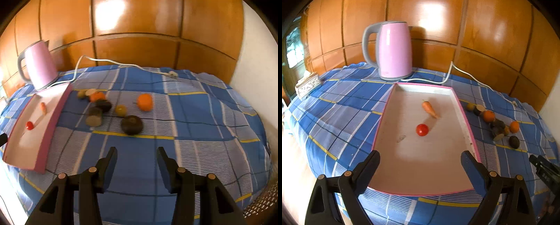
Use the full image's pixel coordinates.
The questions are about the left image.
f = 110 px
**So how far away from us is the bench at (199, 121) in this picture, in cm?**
22.9 cm or so.

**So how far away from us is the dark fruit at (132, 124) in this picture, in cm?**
19.2 cm or so.

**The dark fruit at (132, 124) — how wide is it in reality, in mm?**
Close to 41 mm.

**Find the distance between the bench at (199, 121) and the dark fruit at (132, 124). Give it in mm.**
That's roughly 167 mm.

